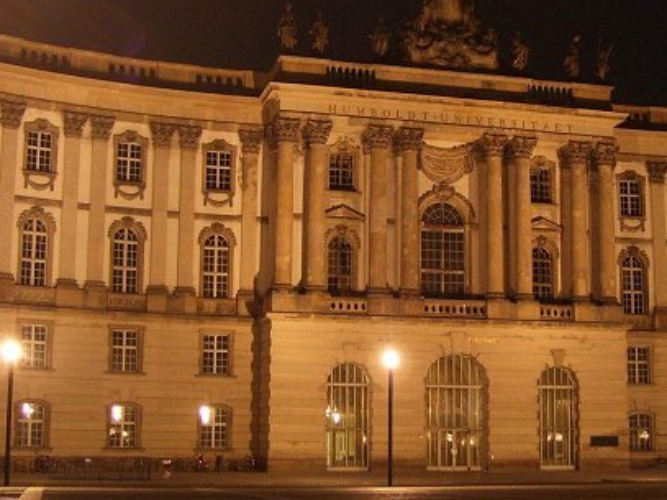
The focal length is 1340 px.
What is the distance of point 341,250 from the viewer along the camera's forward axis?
2721 inches

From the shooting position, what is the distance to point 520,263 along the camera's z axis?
229ft

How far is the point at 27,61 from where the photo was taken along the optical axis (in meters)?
66.3

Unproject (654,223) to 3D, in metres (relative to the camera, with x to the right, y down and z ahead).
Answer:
(18.41, -1.50, 76.21)

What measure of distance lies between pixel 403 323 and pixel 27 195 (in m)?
19.6

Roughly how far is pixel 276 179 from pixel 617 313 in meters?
19.6

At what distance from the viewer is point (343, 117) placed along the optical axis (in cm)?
6890

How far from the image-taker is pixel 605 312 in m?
71.1

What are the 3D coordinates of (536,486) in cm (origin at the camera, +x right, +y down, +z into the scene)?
(810, 941, 5332)

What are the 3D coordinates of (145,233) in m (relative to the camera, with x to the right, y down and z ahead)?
(-9.49, -0.83, 68.20)

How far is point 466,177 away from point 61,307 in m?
22.0

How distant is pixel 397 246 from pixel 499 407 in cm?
973

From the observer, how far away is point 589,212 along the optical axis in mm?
72653

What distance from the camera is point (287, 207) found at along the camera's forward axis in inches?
2646

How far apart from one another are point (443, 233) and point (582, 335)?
909 centimetres

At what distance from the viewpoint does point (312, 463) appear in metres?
65.5

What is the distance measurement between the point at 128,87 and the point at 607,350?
2834 centimetres

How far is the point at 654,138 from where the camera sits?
251ft
